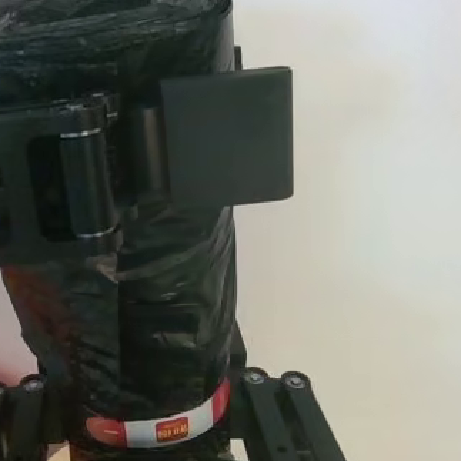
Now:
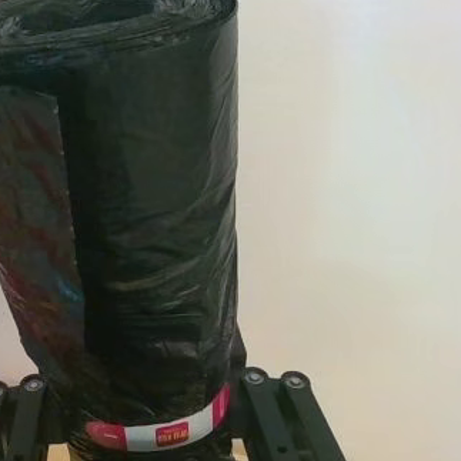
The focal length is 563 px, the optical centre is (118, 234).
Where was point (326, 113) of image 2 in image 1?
out of view
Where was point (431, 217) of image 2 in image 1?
out of view
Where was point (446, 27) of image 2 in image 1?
out of view
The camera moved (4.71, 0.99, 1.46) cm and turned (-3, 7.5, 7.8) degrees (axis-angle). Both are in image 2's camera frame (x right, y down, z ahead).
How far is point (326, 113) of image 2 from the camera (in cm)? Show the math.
In image 1: out of view, so can't triangulate
Depth ≈ 22.3 cm
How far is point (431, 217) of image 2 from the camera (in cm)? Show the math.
In image 1: out of view, so can't triangulate
Depth ≈ 23.7 cm
